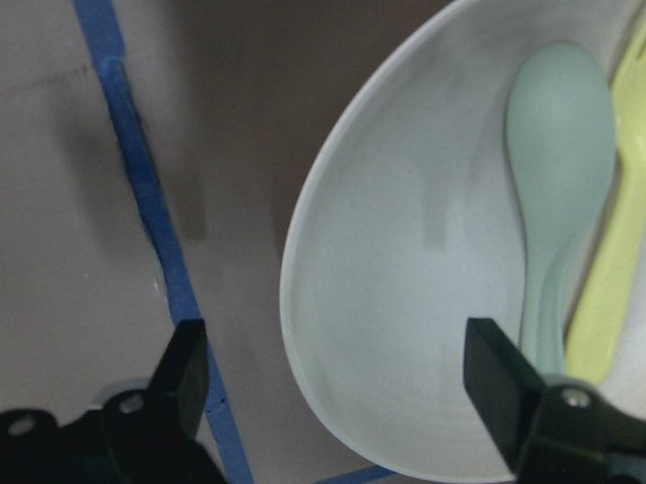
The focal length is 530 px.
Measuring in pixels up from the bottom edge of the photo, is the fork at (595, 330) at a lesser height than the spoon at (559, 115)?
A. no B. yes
B
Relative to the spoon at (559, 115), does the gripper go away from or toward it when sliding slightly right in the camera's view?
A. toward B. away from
A
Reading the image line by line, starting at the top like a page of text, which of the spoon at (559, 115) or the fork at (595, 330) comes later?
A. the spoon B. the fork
B
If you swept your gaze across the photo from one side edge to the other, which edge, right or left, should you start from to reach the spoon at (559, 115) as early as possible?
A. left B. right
B
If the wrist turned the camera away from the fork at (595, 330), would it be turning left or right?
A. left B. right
A
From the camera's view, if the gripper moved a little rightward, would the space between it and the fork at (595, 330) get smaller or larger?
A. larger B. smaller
B
